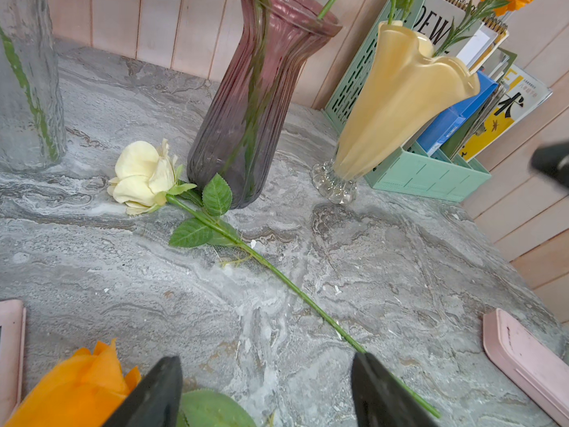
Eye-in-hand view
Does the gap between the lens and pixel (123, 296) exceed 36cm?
no
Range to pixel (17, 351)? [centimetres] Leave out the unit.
16.4
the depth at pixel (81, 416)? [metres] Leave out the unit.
0.126
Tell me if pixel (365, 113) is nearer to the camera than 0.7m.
yes
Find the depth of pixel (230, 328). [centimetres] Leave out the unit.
24.9
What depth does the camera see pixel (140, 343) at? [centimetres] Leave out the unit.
20.9
